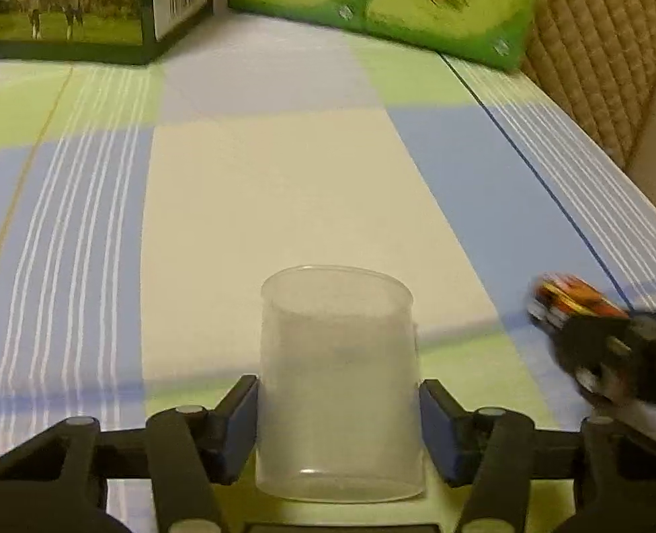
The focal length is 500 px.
[INFO] the surface at x=589, y=378 range from camera (m): 0.168
[INFO] the surface at x=466, y=224 range from camera (m): 0.243
[INFO] the surface at x=203, y=124 range from camera (m): 0.284
[INFO] the surface at x=577, y=169 range from camera (m): 0.291
